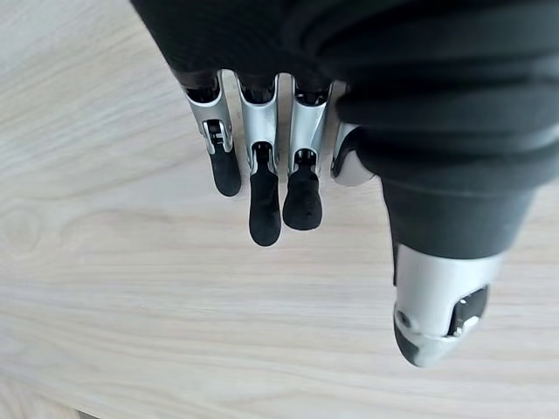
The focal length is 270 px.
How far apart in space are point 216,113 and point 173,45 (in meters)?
0.052

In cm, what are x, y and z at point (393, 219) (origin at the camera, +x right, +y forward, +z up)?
(2.7, 6.9, 0.2)

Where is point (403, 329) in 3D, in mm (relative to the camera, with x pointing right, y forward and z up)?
(36, 85, -32)

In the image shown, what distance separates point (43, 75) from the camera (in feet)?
0.555

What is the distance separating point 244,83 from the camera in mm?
99

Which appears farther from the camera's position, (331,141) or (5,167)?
(5,167)

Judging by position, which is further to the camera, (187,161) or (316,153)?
(187,161)

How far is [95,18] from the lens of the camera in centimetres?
14.5

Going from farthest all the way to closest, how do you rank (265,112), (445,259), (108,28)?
(108,28) → (265,112) → (445,259)

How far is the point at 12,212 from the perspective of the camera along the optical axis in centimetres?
23.4

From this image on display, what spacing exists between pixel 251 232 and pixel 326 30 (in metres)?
0.097

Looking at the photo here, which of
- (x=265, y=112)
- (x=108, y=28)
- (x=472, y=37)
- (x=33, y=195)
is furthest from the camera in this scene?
(x=33, y=195)

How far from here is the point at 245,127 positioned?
124 mm

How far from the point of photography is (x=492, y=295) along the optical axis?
0.124 metres

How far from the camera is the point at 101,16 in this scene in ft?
0.470

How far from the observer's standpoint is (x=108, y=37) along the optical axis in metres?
0.146

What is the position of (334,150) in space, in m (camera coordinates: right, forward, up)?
(0.022, 0.121, 0.033)

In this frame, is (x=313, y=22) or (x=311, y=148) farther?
(x=311, y=148)

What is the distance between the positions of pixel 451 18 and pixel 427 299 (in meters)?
0.060

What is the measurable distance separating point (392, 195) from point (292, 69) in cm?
4.0

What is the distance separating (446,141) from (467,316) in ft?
0.163

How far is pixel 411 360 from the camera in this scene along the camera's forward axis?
91mm

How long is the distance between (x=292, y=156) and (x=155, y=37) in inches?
2.63
